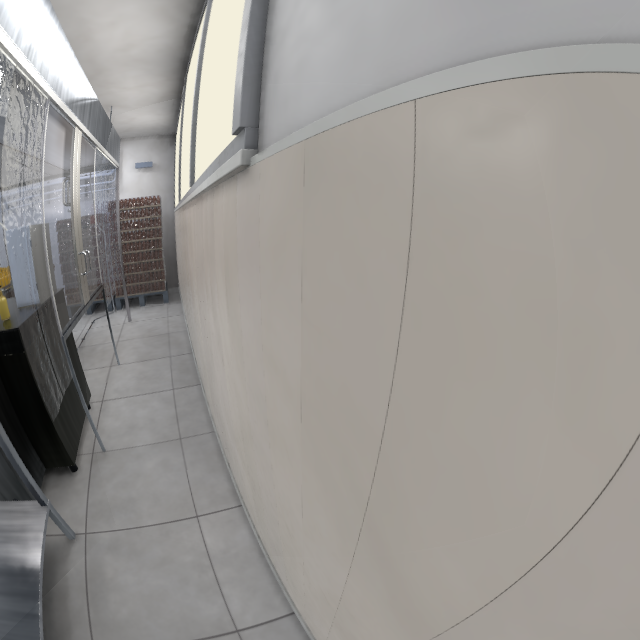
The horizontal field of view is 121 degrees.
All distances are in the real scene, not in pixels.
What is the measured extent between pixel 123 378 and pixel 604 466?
2.805 metres

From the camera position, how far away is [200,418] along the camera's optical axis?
1839 mm

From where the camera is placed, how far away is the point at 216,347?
0.891 meters

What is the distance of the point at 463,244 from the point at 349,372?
12.5 cm

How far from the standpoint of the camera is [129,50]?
135.0cm

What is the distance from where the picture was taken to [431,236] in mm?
129

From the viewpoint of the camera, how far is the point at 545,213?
0.258ft

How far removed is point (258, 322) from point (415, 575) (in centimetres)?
34.5

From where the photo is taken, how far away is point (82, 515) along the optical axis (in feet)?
3.119

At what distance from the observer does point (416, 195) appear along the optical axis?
0.131 metres

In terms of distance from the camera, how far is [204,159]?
0.788 meters

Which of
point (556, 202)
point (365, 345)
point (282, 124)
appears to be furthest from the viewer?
point (282, 124)

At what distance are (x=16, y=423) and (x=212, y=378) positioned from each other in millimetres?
1143

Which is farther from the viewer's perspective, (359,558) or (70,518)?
(70,518)

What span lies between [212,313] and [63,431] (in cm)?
127.5

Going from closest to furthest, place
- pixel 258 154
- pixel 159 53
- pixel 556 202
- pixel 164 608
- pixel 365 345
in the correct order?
pixel 556 202 < pixel 365 345 < pixel 258 154 < pixel 164 608 < pixel 159 53

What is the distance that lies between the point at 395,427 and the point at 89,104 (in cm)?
253.3

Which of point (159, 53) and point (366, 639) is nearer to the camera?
point (366, 639)

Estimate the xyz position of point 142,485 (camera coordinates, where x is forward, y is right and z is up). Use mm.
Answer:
(1242, -940, -876)

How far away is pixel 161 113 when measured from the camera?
2.978m

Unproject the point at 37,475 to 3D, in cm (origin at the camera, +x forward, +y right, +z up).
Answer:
(94.3, -149.5, -82.3)

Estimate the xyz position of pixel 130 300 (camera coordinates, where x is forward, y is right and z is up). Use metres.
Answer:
(4.252, -3.083, 0.317)

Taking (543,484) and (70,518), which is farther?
(70,518)
